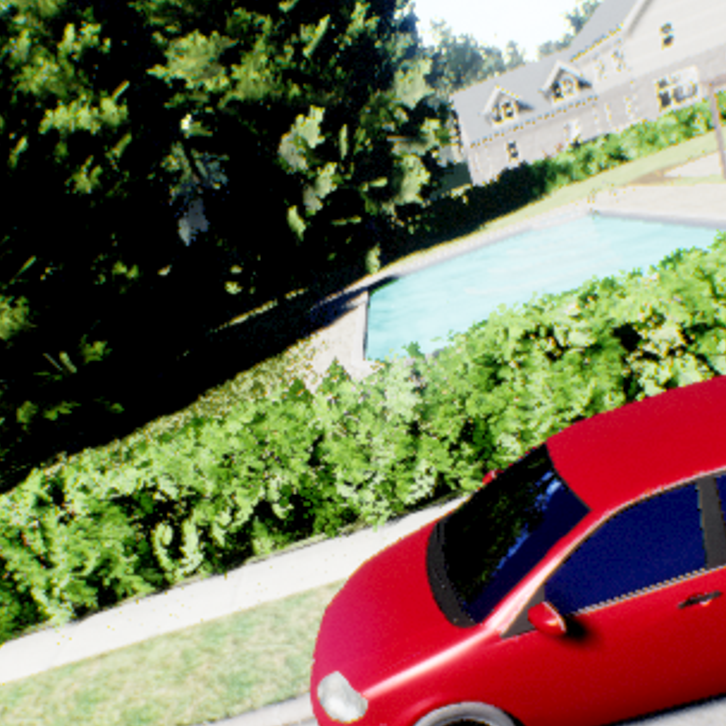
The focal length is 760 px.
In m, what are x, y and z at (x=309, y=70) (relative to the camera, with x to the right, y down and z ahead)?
(-2.59, -13.51, 39.25)

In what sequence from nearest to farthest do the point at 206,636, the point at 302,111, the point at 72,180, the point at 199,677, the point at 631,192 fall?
1. the point at 199,677
2. the point at 206,636
3. the point at 72,180
4. the point at 631,192
5. the point at 302,111

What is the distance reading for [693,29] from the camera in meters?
56.2

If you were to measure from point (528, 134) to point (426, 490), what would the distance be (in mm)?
63164

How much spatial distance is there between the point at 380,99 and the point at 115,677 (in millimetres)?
34286

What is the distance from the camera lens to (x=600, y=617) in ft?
14.0

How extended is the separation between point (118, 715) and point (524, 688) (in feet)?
13.9

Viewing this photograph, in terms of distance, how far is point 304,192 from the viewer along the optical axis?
39.3 m

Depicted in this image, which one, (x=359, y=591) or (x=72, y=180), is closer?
(x=359, y=591)

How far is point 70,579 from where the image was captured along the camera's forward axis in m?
8.97

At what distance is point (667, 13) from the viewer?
5600 cm

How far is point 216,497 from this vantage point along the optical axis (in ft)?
32.0

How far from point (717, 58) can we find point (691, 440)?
60.0m

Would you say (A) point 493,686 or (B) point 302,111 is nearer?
(A) point 493,686

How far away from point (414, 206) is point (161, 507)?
3342cm

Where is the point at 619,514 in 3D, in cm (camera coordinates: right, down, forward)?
(148, 90, 435)

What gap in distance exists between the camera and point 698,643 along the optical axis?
423 centimetres

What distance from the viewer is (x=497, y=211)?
5000 cm

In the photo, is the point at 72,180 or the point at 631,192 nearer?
the point at 72,180

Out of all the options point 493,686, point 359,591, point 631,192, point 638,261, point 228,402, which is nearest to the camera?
point 493,686

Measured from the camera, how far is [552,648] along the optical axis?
4.27 m

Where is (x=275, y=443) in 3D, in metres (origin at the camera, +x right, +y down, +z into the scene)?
(-1.10, 1.06, 9.60)

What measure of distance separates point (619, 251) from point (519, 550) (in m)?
28.0
